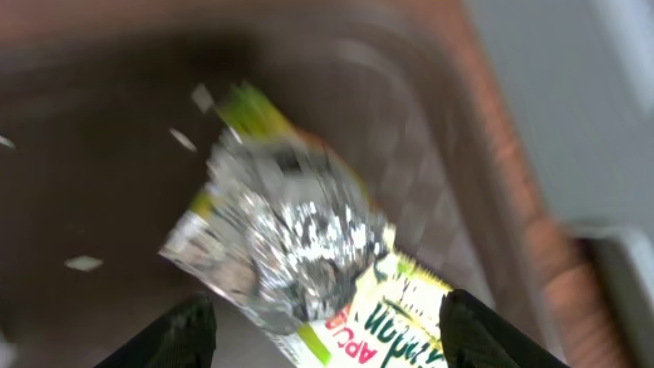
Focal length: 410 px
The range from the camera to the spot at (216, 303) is 13.7 centimeters.
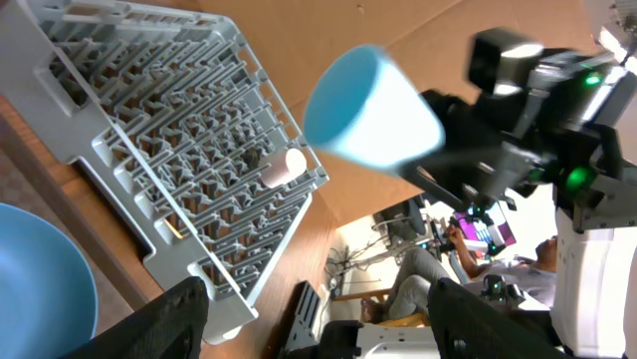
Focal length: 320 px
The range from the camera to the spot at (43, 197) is 35.9 centimeters.
